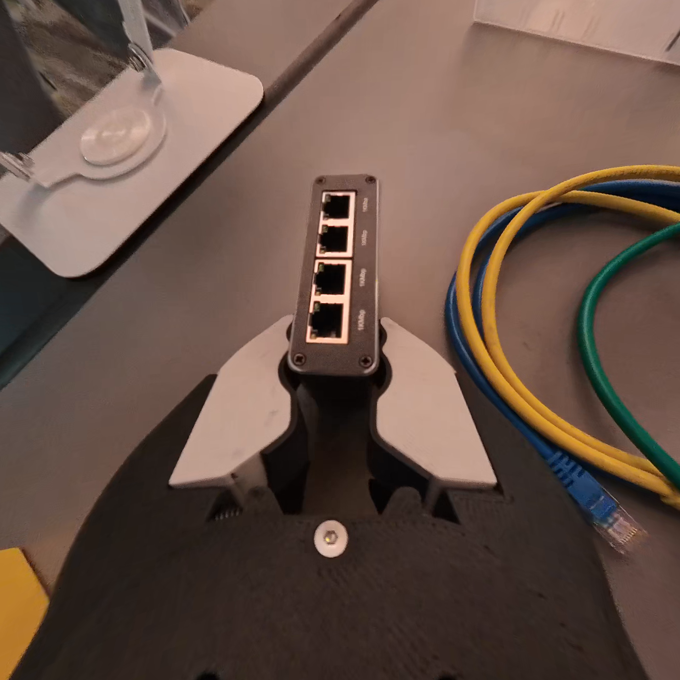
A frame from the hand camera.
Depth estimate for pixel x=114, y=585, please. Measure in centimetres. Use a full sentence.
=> The range from the camera to pixel x=114, y=585 is 4.8 cm.
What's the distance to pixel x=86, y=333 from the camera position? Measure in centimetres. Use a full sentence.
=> The distance from the camera to pixel x=86, y=333 comes out to 19.0 cm.
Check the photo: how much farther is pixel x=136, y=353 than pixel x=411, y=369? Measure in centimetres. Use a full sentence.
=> In this image, pixel x=136, y=353 is behind pixel x=411, y=369 by roughly 8.5 cm.
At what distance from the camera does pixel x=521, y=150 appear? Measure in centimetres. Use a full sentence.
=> The distance between the lens and pixel x=521, y=150 is 18.3 cm.
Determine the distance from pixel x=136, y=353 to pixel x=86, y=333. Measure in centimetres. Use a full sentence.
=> The 3D distance between pixel x=136, y=353 and pixel x=86, y=333 comes to 4.5 cm.
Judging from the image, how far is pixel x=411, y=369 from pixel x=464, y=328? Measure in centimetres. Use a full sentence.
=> The Euclidean distance from pixel x=411, y=369 to pixel x=464, y=328 measures 5.3 cm.
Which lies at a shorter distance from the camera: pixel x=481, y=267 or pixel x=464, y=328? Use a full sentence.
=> In this photo, of pixel x=481, y=267 and pixel x=464, y=328, the one closer to the camera is pixel x=464, y=328.
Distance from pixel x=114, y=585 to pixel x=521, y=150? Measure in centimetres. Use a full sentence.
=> The direct distance between pixel x=521, y=150 and pixel x=114, y=585 works out to 26.2 cm.
